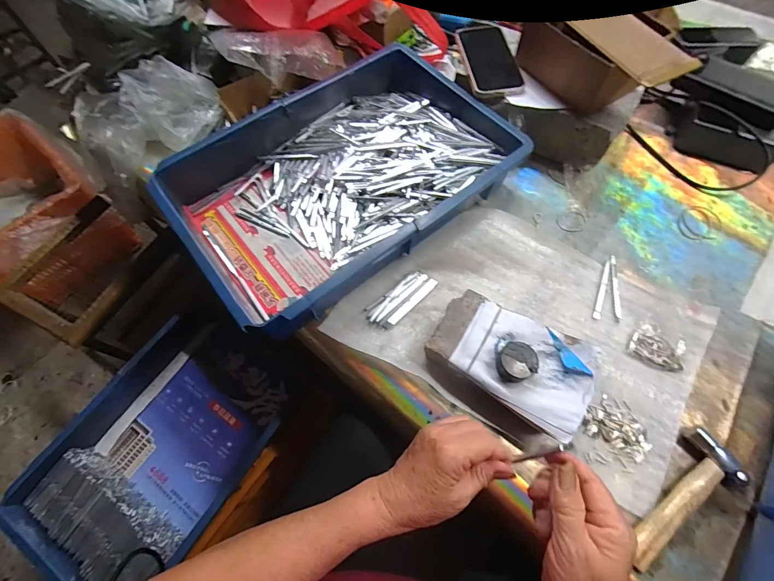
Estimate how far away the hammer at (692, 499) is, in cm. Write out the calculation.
Edge pixels: (634, 568), (745, 473)
Actual size parallel to the image plane ≈ 14.7 cm
Apparent size = sqrt((745 - 634)^2 + (568 - 473)^2) = 146 px
Focal length ≈ 360 px
Distance = focal length * actual size / apparent size = 360 * 14.7 / 146 = 36.2 cm
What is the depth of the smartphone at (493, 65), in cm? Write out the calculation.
Edge pixels: (479, 24), (502, 95)
Actual size parallel to the image plane ≈ 11.1 cm
Apparent size = sqrt((502 - 479)^2 + (95 - 24)^2) = 75 px
Distance = focal length * actual size / apparent size = 360 * 11.1 / 75 = 53.3 cm
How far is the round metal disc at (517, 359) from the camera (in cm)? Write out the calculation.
Edge pixels: (495, 361), (539, 361)
Actual size parallel to the image plane ≈ 4.6 cm
Apparent size = 539 - 495 = 44 px
Distance = focal length * actual size / apparent size = 360 * 4.6 / 44 = 37.6 cm
